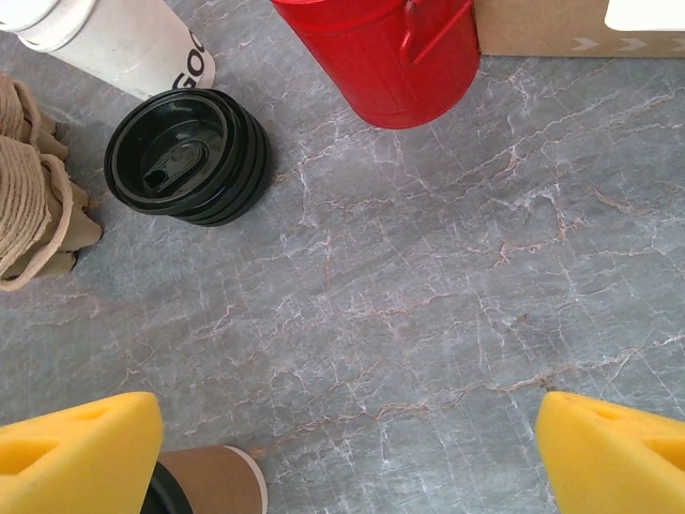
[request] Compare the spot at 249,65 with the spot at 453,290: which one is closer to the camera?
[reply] the spot at 453,290
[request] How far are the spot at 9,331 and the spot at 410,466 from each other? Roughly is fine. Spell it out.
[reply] sixteen inches
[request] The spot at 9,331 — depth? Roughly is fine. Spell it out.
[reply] sixteen inches
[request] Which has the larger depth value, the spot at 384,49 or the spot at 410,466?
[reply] the spot at 410,466
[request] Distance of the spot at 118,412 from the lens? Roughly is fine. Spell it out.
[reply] three inches
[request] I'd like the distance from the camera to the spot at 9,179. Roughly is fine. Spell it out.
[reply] eleven inches
